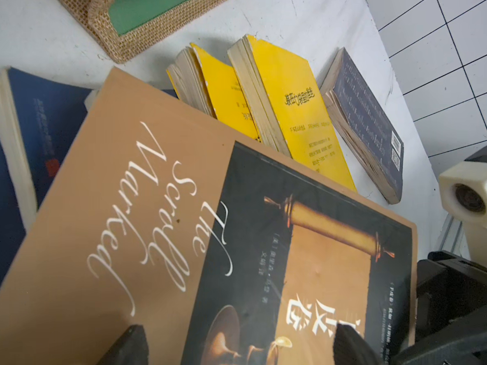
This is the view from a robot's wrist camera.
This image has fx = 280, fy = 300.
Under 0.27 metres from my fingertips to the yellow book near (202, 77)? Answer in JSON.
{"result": true}

